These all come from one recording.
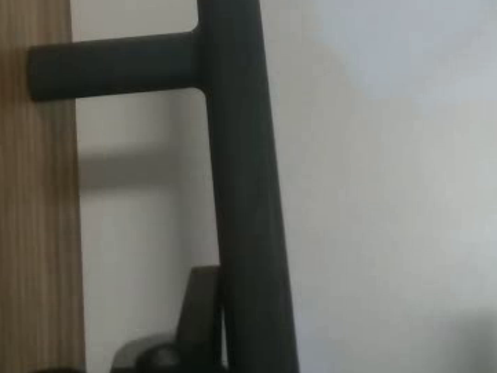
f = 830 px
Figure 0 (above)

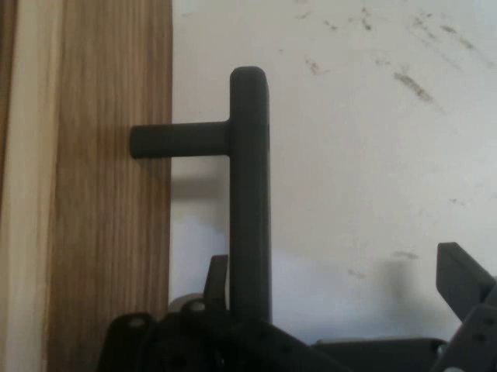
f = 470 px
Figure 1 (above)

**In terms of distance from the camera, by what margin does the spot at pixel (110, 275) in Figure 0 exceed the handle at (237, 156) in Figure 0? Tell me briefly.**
The gap is 9.0 centimeters.

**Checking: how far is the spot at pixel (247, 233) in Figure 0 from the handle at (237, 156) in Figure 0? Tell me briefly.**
1.6 centimeters

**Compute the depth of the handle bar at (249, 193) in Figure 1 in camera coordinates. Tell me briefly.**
About 17.5 centimeters from the camera.

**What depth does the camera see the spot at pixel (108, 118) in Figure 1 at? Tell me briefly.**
The depth is 18.4 centimeters.

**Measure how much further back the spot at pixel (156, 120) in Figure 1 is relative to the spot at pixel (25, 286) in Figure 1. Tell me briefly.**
About 10.5 centimeters further away.

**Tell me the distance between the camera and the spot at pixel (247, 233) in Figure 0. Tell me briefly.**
It's 16.5 centimeters away.

